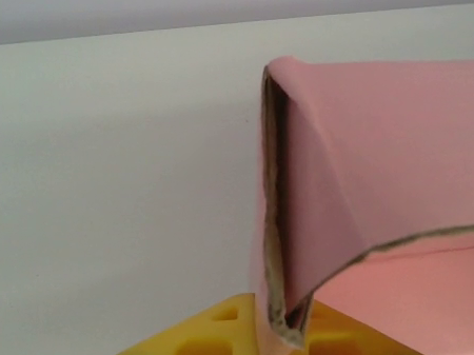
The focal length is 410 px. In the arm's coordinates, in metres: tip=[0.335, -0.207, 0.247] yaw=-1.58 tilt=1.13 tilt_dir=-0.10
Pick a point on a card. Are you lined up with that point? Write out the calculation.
Card: pixel (441, 154)
Going straight down, the gripper lands at: (276, 317)
Gap right in the picture ~ 0.015 m
Gap up in the picture ~ 0.010 m
Picture right, in the arm's axes = (cos(yaw), sin(yaw)) = (cos(-1.58), sin(-1.58)) = (-0.009, -1.000)
Picture up, in the arm's axes = (-sin(yaw), cos(yaw)) = (1.000, -0.009)
Move = gap right * picture right + gap up * picture up = 0.015 * (-0.009, -1.000) + 0.010 * (1.000, -0.009) = (0.010, -0.015) m
New position = tip + move = (0.335, -0.207) + (0.010, -0.015) = (0.345, -0.222) m
Length of the move = sqrt(0.010**2 + (-0.015)**2) = 0.018 m
Lined up (within 0.02 m)? 0.018 < 0.02, so yes
